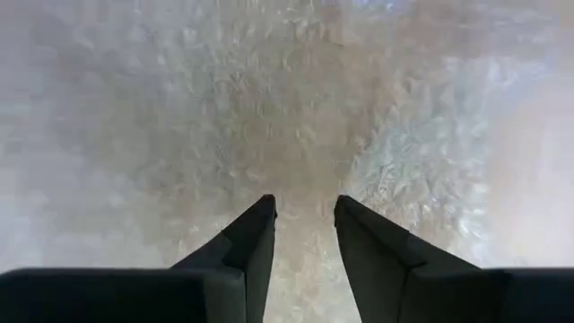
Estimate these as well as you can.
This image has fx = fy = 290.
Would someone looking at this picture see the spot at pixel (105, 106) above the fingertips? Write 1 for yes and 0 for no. 1
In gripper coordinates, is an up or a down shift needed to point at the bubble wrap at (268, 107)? up
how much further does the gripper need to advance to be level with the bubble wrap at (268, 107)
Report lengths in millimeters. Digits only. 16
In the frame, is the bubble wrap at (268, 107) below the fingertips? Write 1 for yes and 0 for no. 0
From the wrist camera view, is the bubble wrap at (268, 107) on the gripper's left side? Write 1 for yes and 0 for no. 1
